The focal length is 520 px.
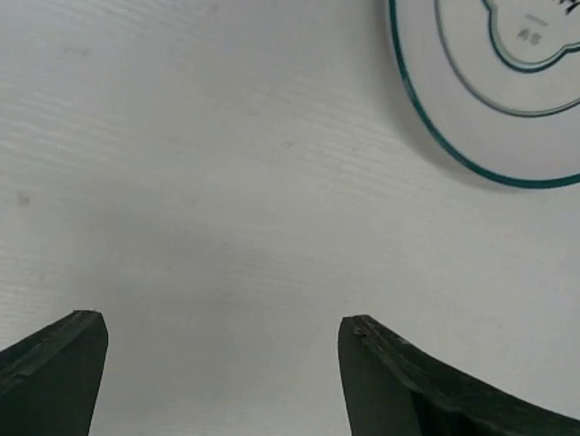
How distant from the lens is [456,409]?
0.079m

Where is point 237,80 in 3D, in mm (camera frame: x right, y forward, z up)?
(-25, 246, 63)

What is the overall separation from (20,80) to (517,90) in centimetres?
24.5

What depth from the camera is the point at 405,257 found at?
0.298 metres

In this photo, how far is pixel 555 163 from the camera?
1.003 feet

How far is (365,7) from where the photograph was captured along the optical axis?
0.842 ft

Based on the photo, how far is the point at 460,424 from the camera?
7.2cm

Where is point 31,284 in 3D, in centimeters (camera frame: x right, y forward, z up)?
(-12.3, 23.6, -3.1)

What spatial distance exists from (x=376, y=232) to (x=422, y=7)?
11.2cm

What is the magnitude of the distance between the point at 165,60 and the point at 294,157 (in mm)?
76

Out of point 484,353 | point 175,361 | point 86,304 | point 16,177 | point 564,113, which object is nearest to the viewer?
point 16,177

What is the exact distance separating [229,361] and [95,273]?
8.7cm

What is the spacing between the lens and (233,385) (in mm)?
284

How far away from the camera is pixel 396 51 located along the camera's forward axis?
25.8 centimetres

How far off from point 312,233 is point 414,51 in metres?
0.102

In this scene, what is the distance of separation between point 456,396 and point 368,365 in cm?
3.4

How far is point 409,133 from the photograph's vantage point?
0.916 ft

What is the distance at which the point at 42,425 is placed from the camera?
96 millimetres

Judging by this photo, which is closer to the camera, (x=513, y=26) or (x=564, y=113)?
(x=513, y=26)

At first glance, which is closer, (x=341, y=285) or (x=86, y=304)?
(x=86, y=304)

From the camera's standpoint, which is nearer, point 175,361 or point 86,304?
point 86,304

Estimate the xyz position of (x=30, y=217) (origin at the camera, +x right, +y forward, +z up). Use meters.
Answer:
(-0.119, 0.229, 0.001)

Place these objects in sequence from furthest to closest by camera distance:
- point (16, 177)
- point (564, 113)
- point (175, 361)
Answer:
1. point (564, 113)
2. point (175, 361)
3. point (16, 177)
